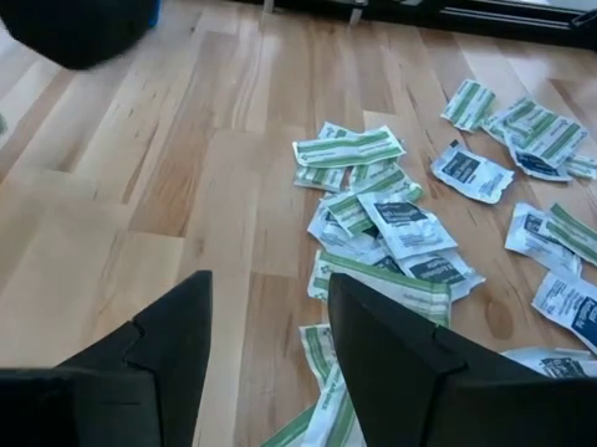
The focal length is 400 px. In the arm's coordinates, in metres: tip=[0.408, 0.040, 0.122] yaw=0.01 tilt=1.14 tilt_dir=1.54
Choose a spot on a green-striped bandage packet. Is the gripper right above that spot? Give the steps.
Green-striped bandage packet: pixel (468, 107)
Going straight down, the gripper lands at: (242, 437)
Error right in the picture: about 0.219 m
Error up in the picture: about 0.294 m
Picture right, in the arm's axes = (cos(yaw), sin(yaw)) = (cos(0.01), sin(0.01)) = (1.000, 0.010)
Picture up, in the arm's axes = (-sin(yaw), cos(yaw)) = (-0.010, 1.000)
Move = error right * picture right + error up * picture up = 0.219 * (1.000, 0.010) + 0.294 * (-0.010, 1.000) = (0.216, 0.296) m
Target = tip + move = (0.408, 0.040) + (0.216, 0.296) = (0.624, 0.336) m
Length of the move = sqrt(0.216^2 + 0.296^2) = 0.366 m
Lined up (within 0.02 m)? 0.366 >= 0.02, so no
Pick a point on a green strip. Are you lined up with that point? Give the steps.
Green strip: pixel (296, 428)
Going straight down, the gripper lands at: (242, 437)
Error right in the picture: about 0.026 m
Error up in the picture: about 0.005 m
Picture right, in the arm's axes = (cos(yaw), sin(yaw)) = (cos(0.01), sin(0.01)) = (1.000, 0.010)
Picture up, in the arm's axes = (-sin(yaw), cos(yaw)) = (-0.010, 1.000)
Move = error right * picture right + error up * picture up = 0.026 * (1.000, 0.010) + 0.005 * (-0.010, 1.000) = (0.026, 0.005) m
Target = tip + move = (0.408, 0.040) + (0.026, 0.005) = (0.434, 0.045) m
Length of the move = sqrt(0.026^2 + 0.005^2) = 0.026 m
Lined up (within 0.02 m)? 0.026 >= 0.02, so no
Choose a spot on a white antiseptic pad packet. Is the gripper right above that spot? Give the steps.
White antiseptic pad packet: pixel (474, 174)
Going straight down, the gripper lands at: (242, 437)
Error right in the picture: about 0.188 m
Error up in the picture: about 0.196 m
Picture right, in the arm's axes = (cos(yaw), sin(yaw)) = (cos(0.01), sin(0.01)) = (1.000, 0.010)
Picture up, in the arm's axes = (-sin(yaw), cos(yaw)) = (-0.010, 1.000)
Move = error right * picture right + error up * picture up = 0.188 * (1.000, 0.010) + 0.196 * (-0.010, 1.000) = (0.186, 0.198) m
Target = tip + move = (0.408, 0.040) + (0.186, 0.198) = (0.594, 0.238) m
Length of the move = sqrt(0.186^2 + 0.198^2) = 0.272 m
Lined up (within 0.02 m)? 0.272 >= 0.02, so no
